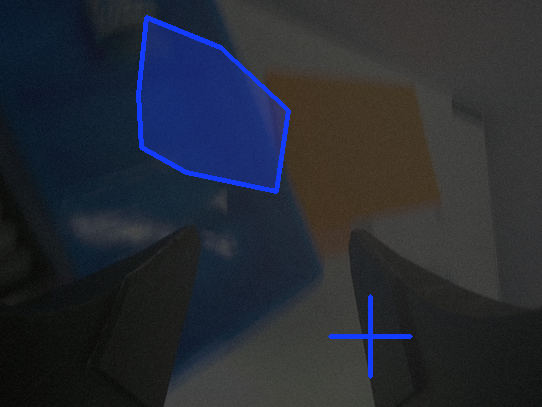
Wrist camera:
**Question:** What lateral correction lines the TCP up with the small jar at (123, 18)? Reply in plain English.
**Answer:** Maybe 5.7 inches to the left.

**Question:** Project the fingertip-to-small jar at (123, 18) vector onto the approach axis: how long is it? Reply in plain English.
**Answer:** Something like 9.9 inches.

